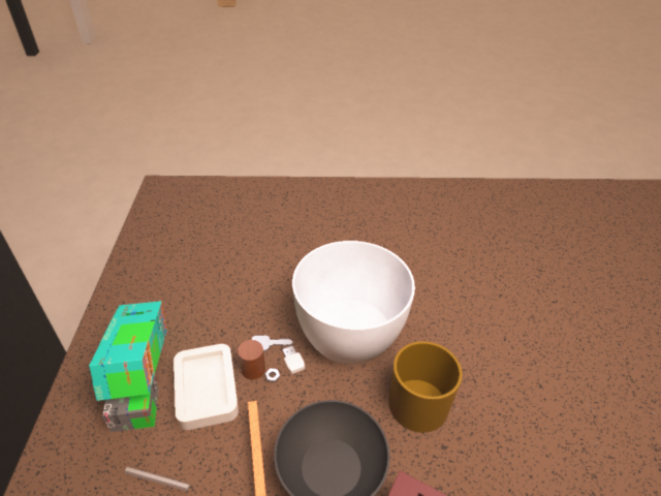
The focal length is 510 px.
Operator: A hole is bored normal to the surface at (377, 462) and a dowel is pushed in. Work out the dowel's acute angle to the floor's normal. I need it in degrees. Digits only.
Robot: 53
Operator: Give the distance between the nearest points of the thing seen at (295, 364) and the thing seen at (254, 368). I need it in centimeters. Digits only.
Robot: 2.1
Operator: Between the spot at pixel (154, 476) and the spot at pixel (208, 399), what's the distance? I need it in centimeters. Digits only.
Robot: 8.5
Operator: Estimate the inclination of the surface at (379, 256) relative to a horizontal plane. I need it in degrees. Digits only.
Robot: 88
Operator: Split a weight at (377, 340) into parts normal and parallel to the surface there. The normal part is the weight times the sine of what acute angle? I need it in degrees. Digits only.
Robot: 5
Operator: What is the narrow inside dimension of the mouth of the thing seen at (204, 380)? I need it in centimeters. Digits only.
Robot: 4.3
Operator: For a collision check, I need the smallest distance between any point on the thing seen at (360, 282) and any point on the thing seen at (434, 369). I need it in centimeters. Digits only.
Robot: 2.0
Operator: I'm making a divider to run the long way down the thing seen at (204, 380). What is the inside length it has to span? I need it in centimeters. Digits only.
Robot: 6.8
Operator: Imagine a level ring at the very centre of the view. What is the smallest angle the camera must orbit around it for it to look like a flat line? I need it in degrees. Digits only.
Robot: 42
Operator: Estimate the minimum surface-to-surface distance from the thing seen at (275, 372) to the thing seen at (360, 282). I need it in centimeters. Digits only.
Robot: 4.6
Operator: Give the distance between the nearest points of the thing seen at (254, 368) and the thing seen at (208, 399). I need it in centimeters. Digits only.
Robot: 0.8
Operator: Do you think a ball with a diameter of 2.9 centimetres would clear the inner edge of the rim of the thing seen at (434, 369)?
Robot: yes
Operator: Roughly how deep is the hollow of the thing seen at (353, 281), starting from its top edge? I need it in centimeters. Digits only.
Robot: 8.0
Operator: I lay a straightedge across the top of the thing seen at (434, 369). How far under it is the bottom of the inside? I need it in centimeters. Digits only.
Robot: 6.2
